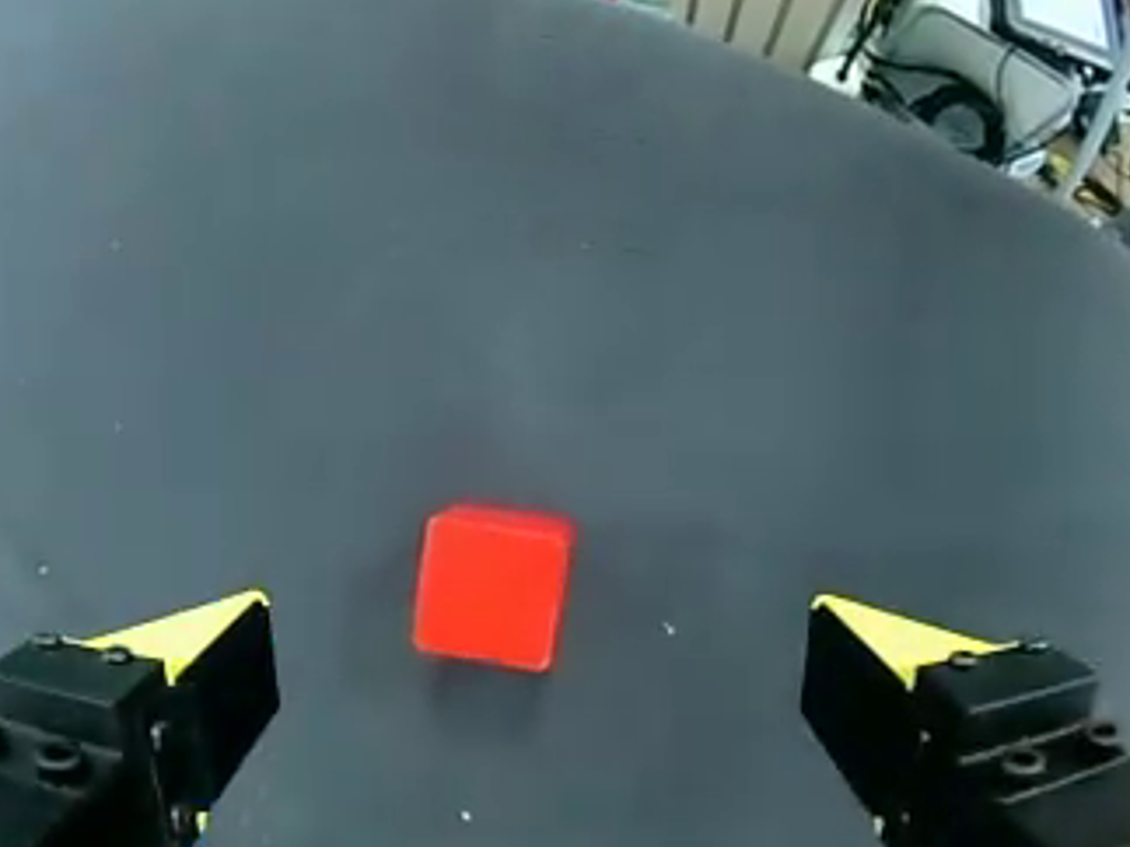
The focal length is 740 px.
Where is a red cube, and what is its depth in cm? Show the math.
Position in the image: (491, 586)
Edge pixels: (419, 574), (564, 597)
Size in the image = sqrt((564 - 419)**2 + (597 - 574)**2) = 147 px
Real size ~ 3.1 cm
Depth = focal length * real size / size in the image = 740 * 3.1 / 147 = 15.6 cm
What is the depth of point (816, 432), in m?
0.176
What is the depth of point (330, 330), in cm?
19.3
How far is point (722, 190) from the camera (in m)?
0.187
